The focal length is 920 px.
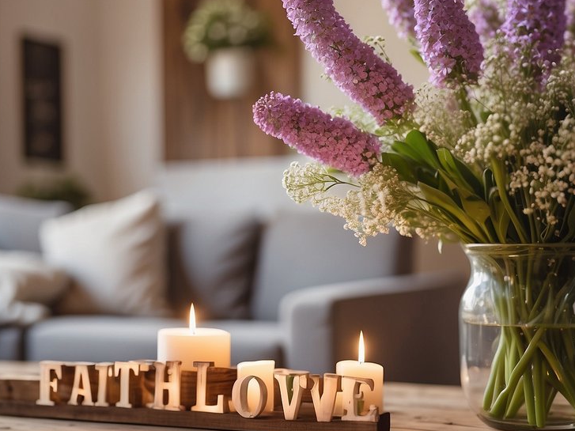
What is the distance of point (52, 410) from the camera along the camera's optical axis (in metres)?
1.30

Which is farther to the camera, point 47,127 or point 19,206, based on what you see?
point 47,127

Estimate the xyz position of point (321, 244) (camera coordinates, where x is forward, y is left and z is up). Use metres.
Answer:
(3.22, -0.12, -0.10)

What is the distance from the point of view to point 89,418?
1.27 m

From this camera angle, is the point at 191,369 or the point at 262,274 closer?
the point at 191,369

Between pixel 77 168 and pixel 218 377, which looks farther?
pixel 77 168

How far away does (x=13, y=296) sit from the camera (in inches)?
116

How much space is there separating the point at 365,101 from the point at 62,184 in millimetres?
3703

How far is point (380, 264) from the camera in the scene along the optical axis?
10.2 feet

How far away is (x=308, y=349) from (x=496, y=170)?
1.47m

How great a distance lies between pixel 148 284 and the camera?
3259mm

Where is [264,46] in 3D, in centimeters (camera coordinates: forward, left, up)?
(477, 12, 88)

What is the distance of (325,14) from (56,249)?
249cm

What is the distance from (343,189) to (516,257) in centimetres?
285

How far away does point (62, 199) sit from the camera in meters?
4.56

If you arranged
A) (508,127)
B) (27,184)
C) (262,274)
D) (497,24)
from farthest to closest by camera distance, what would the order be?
1. (27,184)
2. (262,274)
3. (497,24)
4. (508,127)

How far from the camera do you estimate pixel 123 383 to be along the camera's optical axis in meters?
1.26

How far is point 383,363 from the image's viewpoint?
262cm

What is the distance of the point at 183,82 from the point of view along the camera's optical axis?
511 centimetres

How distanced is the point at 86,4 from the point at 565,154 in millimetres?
4680

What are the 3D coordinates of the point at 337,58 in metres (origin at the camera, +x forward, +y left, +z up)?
(1.07, -0.06, 0.18)

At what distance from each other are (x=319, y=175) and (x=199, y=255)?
2.31 m

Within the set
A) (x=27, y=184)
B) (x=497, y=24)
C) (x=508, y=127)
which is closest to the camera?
(x=508, y=127)
